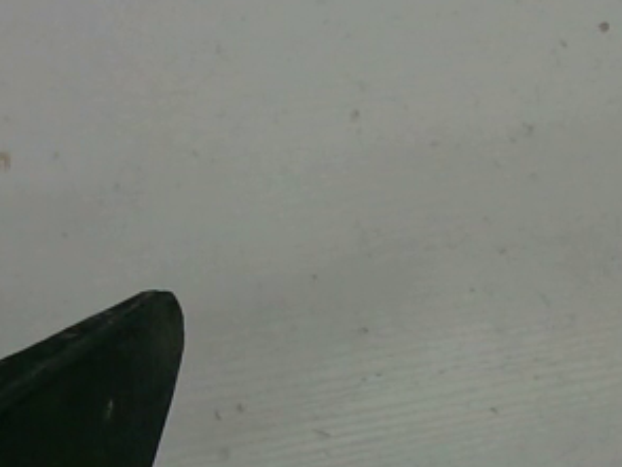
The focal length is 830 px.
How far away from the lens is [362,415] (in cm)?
30.4

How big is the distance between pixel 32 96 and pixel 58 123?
15 mm

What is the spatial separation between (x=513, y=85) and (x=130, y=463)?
268 mm

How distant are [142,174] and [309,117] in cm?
6.9

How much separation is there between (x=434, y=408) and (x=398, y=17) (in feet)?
0.56

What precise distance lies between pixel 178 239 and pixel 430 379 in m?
0.11

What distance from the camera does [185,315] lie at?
1.029 feet

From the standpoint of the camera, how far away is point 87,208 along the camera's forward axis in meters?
0.33

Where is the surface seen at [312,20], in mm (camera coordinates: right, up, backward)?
(1, 92, -360)

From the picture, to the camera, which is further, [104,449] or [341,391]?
[341,391]

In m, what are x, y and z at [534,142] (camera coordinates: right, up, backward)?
(0.096, 0.039, -0.346)

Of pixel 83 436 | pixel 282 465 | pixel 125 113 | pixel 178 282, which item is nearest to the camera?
pixel 83 436

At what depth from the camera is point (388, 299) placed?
31.9 centimetres

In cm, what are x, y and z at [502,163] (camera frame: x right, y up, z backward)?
(8.1, 2.9, -34.1)

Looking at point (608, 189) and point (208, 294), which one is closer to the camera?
point (208, 294)

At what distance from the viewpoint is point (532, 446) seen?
30.2cm

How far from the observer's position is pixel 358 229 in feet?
1.08

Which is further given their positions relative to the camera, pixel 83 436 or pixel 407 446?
pixel 407 446

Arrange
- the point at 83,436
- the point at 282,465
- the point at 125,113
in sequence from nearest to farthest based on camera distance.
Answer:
the point at 83,436 → the point at 282,465 → the point at 125,113

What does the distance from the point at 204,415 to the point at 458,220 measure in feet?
0.40

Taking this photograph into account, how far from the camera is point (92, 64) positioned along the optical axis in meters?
0.35

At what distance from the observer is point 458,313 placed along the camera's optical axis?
31.8 centimetres

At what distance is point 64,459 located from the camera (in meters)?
0.11
